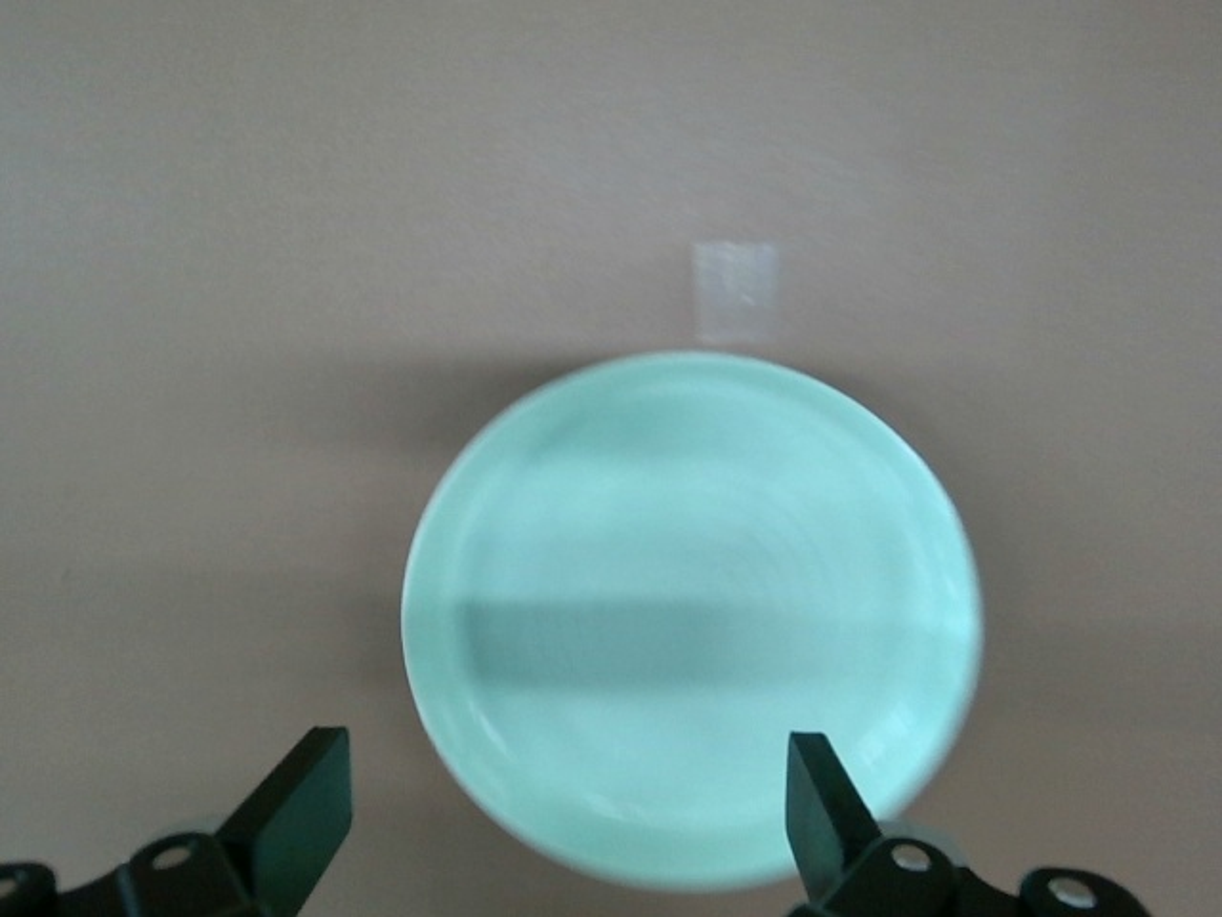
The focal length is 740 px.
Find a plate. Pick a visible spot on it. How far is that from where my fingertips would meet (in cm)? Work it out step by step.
Where the fingertips would meet: pixel (570, 746), depth ≈ 16.4 cm
Plate: pixel (692, 616), depth ≈ 25.9 cm
Forward = object depth − fingertip depth = 25.9 − 16.4 = 9.5 cm
Right of the fingertips ≈ 3.7 cm
Down from the fingertips ≈ -1.0 cm
Straight-line distance = √(forward² + right² + down²) = √(9.5² + 3.7² + (-1.0)²) = 10.2 cm
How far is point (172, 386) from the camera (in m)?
0.250
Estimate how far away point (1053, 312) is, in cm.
23.4
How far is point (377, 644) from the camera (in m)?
0.268
